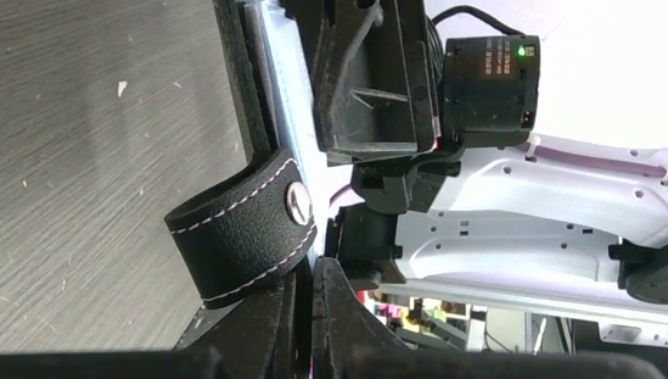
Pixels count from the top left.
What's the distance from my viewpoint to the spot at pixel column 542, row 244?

roughly 47.0cm

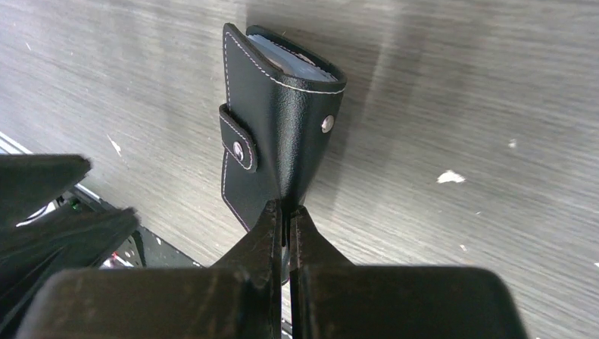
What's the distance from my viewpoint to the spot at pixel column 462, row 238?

roughly 15.1cm

